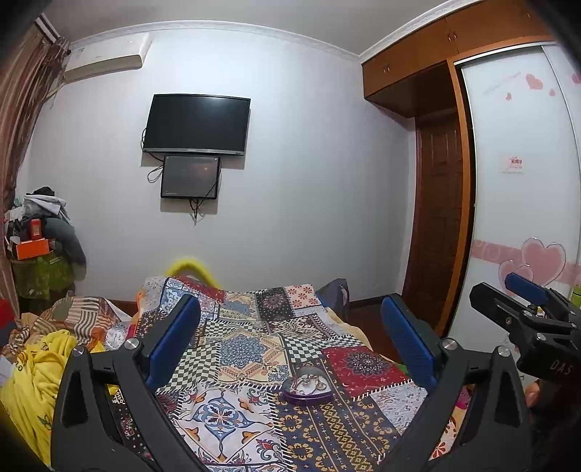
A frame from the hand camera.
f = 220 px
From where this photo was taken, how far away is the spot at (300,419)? 30 cm
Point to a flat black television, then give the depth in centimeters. (196,125), 128 cm
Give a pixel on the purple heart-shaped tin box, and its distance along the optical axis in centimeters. (308,386), 38 cm
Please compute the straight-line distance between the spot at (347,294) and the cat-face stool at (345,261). not in view
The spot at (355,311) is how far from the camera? 198 cm
